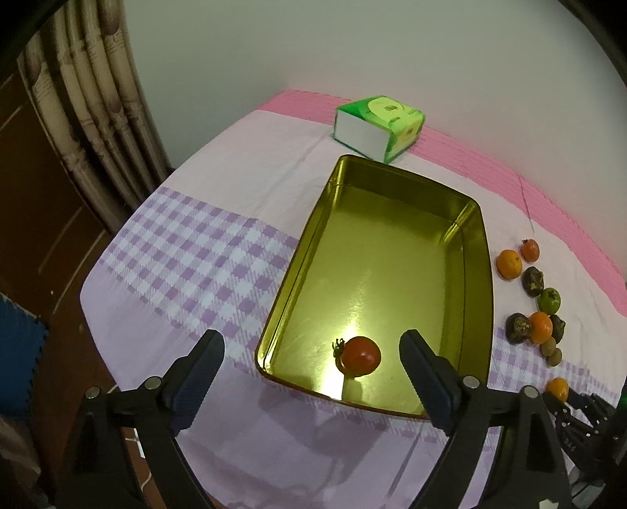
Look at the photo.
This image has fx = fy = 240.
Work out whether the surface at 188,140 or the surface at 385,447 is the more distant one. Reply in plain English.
The more distant is the surface at 188,140.
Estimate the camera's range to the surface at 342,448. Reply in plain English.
The surface at 342,448 sits about 15.3 cm away.
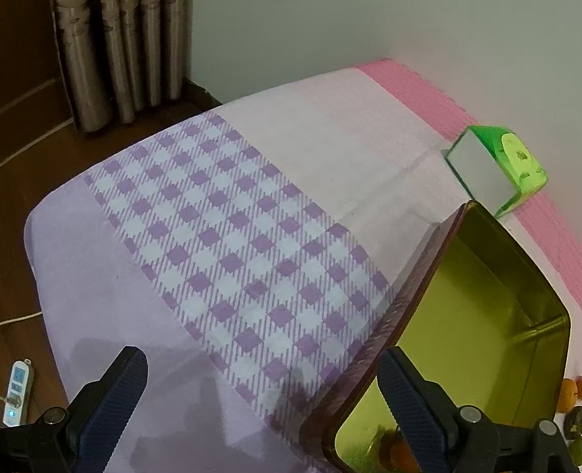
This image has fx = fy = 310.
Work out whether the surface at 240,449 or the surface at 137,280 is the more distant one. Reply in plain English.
The more distant is the surface at 137,280.
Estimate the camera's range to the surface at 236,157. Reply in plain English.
The surface at 236,157 sits about 26.1 cm away.
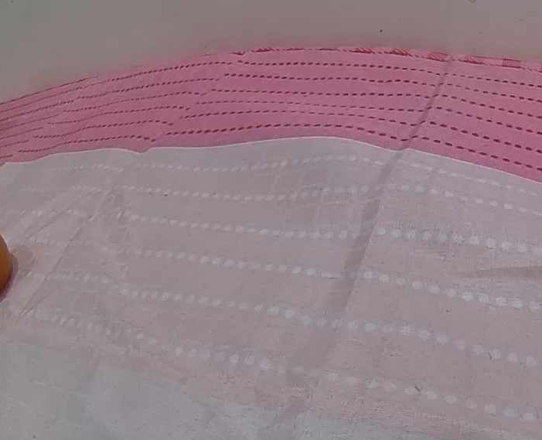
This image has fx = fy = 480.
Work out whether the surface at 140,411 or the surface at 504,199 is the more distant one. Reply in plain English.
The more distant is the surface at 504,199.
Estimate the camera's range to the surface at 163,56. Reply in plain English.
The surface at 163,56 sits about 40.7 cm away.
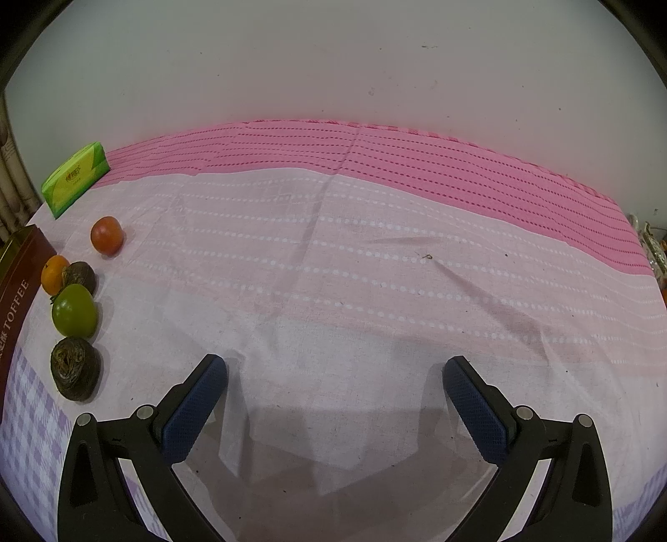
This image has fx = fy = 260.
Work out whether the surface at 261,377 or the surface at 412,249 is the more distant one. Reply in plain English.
The more distant is the surface at 412,249.
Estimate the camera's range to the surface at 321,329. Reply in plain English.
The surface at 321,329 sits about 12.4 cm away.
